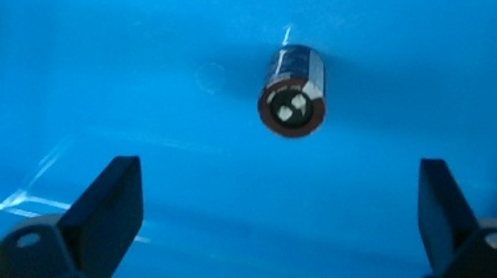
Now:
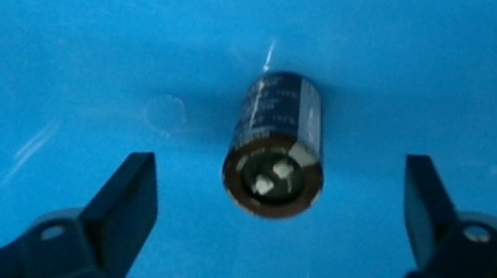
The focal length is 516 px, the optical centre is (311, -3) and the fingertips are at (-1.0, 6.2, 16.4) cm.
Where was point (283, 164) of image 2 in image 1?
[298, 98]
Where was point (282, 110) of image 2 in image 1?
[298, 64]
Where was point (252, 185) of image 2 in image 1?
[277, 113]
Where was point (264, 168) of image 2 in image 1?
[285, 101]
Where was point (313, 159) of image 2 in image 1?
[319, 94]
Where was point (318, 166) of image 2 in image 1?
[322, 101]
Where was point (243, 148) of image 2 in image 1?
[272, 87]
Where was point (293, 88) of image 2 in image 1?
[304, 54]
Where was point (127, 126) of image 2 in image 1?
[182, 85]
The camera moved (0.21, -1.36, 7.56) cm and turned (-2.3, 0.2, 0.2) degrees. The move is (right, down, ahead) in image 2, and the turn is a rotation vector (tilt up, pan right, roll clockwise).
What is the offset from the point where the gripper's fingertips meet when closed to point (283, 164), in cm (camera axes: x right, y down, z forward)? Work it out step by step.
In image 1: (298, 98)
Lens distortion: small
With the camera's turn undone = (298, 98) rotated by (2.3, -0.2, -0.2) degrees = (297, 77)
Disparity in y = 77 − 164 = -87 px
Pixels from centre = 77 − (-3) = 80 px
Depth = (focal length × move down − pixels from centre × move ahead) / disparity = (516 × (-1.36) − 80 × 7.56) / (-87) = (-701.76 − 604.8) / (-87) = -1306.56 / (-87) = 15.0 cm
Right of the camera = (x − centre x) × depth / focal length = (283 − 311) × 15.0 / 516 = -0.8 cm
Down from the camera = (y − centre y) × depth / focal length = (164 − (-3)) × 15.0 / 516 = 4.9 cm
Offset = (right, down, depth) − fingertips = (-0.8, 4.9, 15.0) − (-1.0, 6.2, 16.4) = (0.2, -1.3, -1.4) cm
Between the fingers? maybe
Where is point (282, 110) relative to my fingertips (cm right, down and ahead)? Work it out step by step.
In image 1: (298, 64)
Lens distortion: small
With the camera's turn undone = (298, 64) rotated by (2.3, -0.2, -0.2) degrees = (296, 43)
Disparity in y = 43 − 110 = -67 px
Pixels from centre = 43 − (-3) = 46 px
Depth = (focal length × move down − pixels from centre × move ahead) / disparity = (516 × (-1.36) − 46 × 7.56) / (-67) = (-701.76 − 347.76) / (-67) = -1049.52 / (-67) = 15.7 cm
Right of the camera = (x − centre x) × depth / focal length = (282 − 311) × 15.7 / 516 = -0.9 cm
Down from the camera = (y − centre y) × depth / focal length = (110 − (-3)) × 15.7 / 516 = 3.4 cm
Offset = (right, down, depth) − fingertips = (-0.9, 3.4, 15.7) − (-1.0, 6.2, 16.4) = (0.1, -2.8, -0.7) cm
Between the fingers? no
